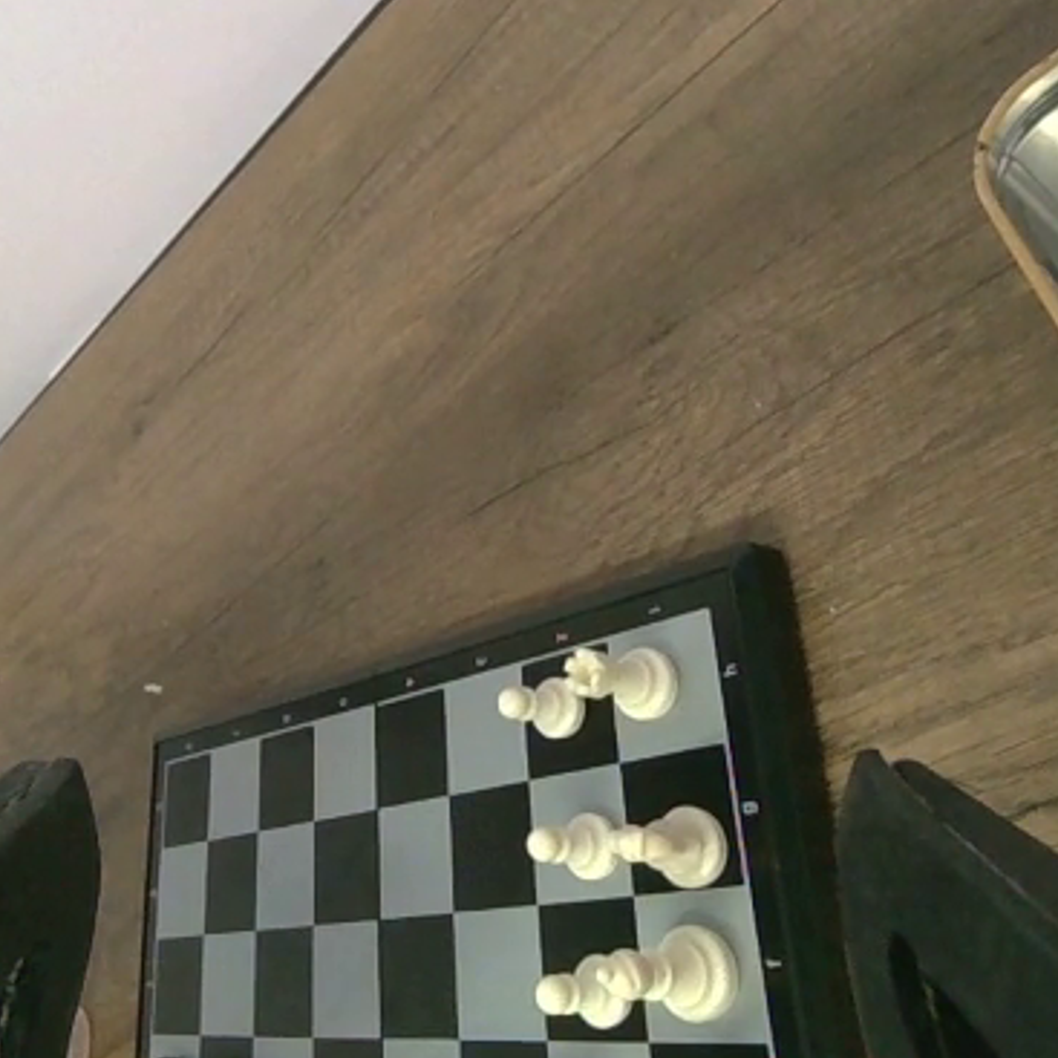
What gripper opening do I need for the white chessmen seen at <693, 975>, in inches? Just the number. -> 0.7
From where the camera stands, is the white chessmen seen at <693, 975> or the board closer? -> white chessmen
